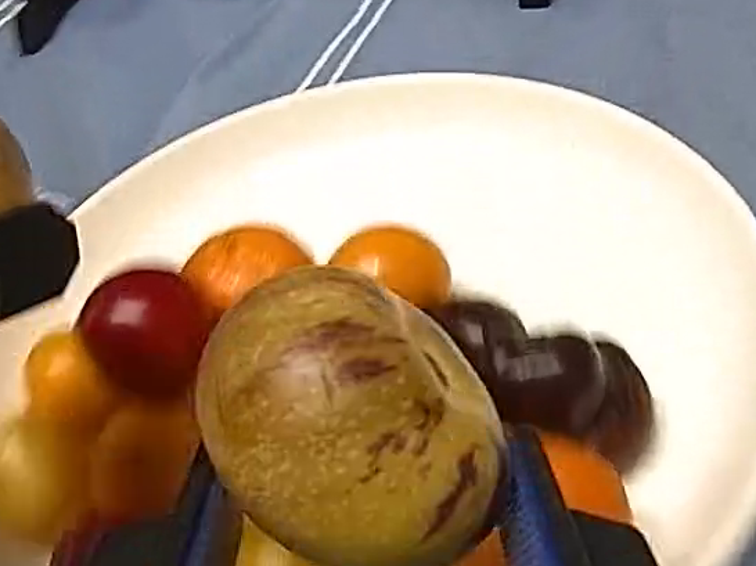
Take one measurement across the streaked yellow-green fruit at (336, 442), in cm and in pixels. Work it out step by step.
Actual size ≈ 3.4 cm
Endpoints: (250, 522), (451, 337)
Apparent size = √((451 - 250)² + (522 - 337)²) = 273 px
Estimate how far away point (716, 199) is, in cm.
25.0
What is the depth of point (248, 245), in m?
0.259
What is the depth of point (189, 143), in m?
0.333
